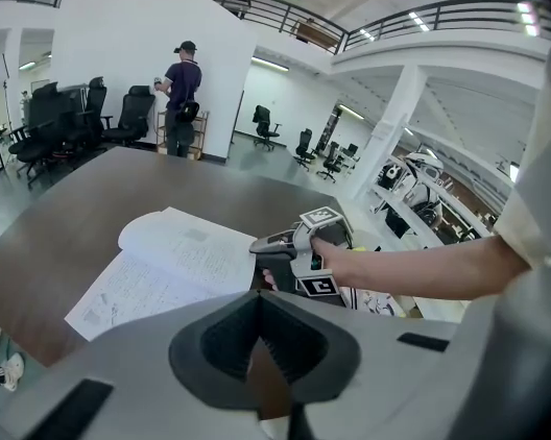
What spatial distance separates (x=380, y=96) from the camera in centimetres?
336.2

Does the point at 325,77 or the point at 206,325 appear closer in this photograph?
the point at 206,325

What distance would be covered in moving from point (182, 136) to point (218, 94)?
0.97m

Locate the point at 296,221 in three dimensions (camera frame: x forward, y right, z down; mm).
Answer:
(568, 77, 6)

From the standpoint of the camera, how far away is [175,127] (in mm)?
1419

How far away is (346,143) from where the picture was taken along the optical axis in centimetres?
504.2

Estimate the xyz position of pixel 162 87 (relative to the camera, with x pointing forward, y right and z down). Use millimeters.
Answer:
(1061, -1121, -1387)

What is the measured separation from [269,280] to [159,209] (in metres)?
0.34

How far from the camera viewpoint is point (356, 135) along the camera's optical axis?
16.065ft

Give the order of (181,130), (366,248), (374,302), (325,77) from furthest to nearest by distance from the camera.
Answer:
(325,77), (181,130), (366,248), (374,302)

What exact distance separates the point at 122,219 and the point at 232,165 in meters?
2.68

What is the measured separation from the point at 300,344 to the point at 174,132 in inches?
83.28

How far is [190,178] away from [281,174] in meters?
2.90

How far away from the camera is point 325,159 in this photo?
17.394ft

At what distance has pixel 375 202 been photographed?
8.566ft

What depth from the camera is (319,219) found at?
0.925 feet

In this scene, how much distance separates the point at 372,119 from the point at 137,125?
6341mm

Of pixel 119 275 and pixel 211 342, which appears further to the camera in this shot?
pixel 119 275

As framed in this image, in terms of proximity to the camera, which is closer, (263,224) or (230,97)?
(263,224)

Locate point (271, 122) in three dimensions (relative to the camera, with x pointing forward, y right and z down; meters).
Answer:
(4.201, -0.050, -2.880)

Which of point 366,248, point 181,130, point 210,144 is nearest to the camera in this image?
point 366,248

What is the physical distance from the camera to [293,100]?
12.781ft

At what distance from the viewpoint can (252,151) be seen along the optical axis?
3.76m
